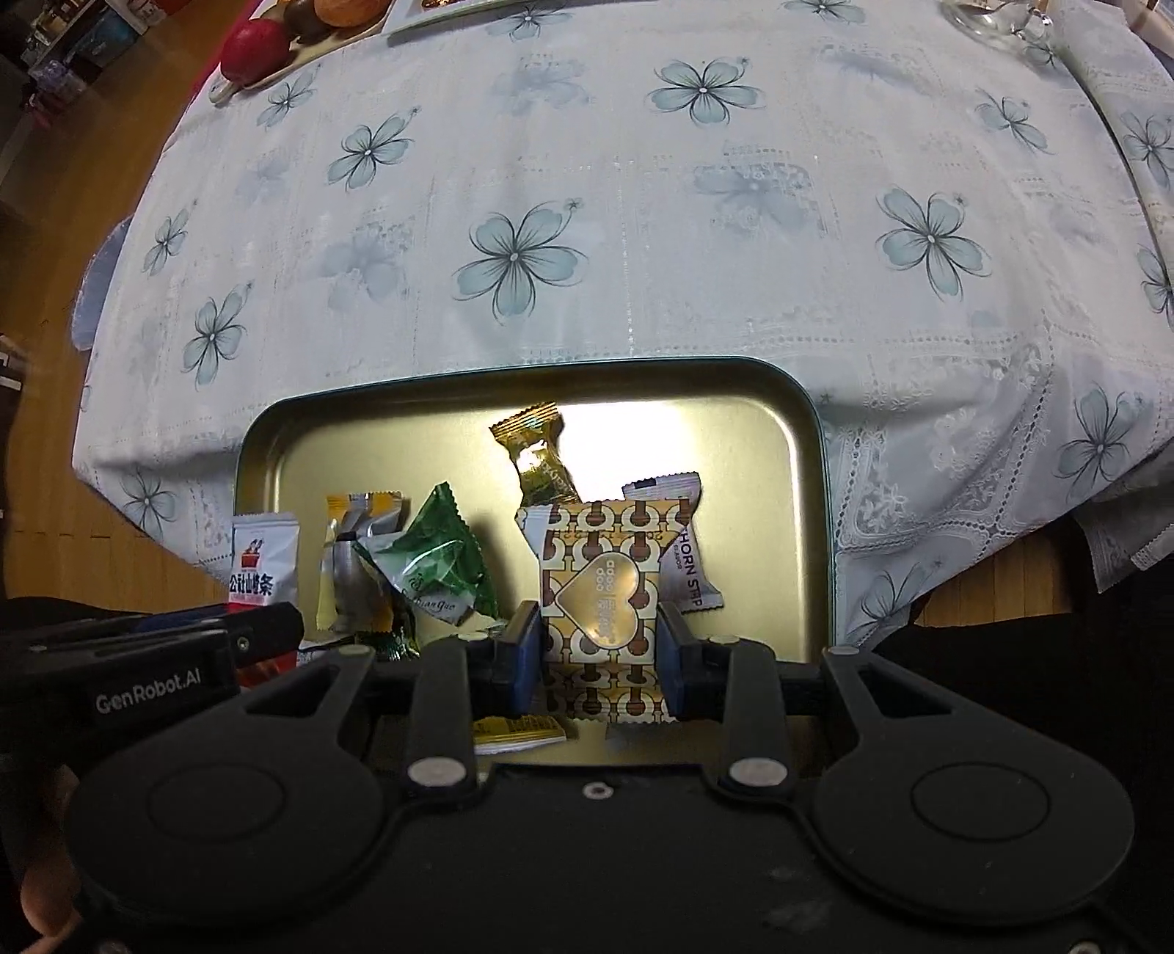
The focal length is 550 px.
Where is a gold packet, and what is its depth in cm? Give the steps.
Location: (601, 555)
Edge pixels: (608, 501), (614, 721)
Size in pixels = √((614 − 608)² + (721 − 501)²) = 220 px
True size ≈ 5.9 cm
Depth = focal length × true size ÷ size in pixels = 550 × 5.9 ÷ 220 = 14.8 cm
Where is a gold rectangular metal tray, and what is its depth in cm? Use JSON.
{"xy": [735, 422], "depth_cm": 25.9}
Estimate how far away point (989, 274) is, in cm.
25.2
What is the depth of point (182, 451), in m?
0.323
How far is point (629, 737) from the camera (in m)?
0.243
